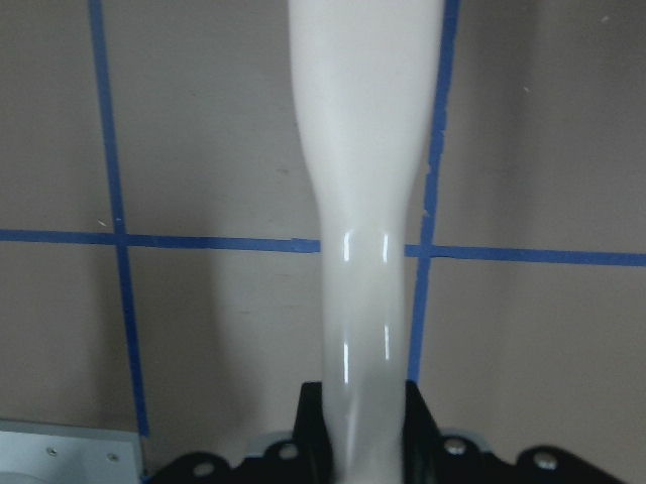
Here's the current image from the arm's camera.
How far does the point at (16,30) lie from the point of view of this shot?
329 mm
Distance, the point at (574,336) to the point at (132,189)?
363 mm
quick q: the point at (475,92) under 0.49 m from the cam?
Yes
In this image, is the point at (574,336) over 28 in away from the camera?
No
